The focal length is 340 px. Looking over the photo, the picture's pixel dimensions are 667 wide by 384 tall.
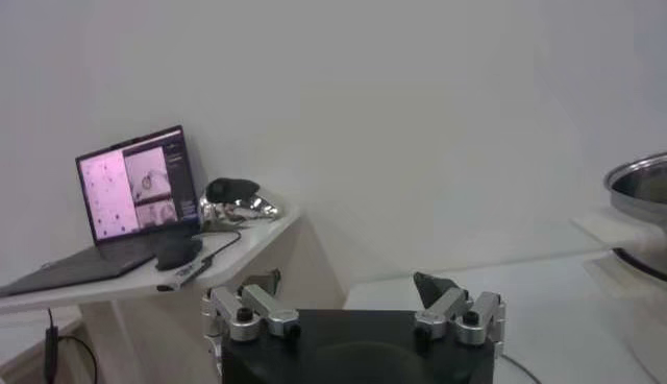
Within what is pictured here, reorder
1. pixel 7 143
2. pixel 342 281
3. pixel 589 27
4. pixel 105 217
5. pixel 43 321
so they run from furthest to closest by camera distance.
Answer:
1. pixel 43 321
2. pixel 7 143
3. pixel 105 217
4. pixel 342 281
5. pixel 589 27

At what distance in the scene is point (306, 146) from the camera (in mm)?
797

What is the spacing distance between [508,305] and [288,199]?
0.514 metres

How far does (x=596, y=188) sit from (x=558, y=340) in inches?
13.26

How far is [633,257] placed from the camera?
1.145 ft

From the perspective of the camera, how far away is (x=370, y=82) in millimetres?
729

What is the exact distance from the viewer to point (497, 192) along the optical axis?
0.700m

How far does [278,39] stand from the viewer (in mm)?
766

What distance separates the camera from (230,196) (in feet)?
2.614

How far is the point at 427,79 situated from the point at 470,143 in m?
0.155

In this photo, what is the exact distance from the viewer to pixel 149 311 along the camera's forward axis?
104.3cm

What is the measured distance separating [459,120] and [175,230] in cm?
72.9

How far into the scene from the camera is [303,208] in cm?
83.0

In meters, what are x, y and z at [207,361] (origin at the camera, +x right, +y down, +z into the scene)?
(-0.373, 0.485, 1.014)

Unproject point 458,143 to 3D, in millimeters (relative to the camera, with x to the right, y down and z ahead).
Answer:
(255, -111, 702)

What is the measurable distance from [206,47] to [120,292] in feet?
1.903

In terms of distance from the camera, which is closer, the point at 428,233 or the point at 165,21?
the point at 428,233

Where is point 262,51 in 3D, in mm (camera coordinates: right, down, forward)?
(-163, -333, 783)

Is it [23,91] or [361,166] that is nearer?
[361,166]

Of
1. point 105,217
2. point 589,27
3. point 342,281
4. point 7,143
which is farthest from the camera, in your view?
point 7,143

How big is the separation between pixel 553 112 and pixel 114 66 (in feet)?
3.448

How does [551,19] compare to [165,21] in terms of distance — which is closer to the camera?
[551,19]

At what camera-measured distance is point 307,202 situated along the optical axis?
0.825 m
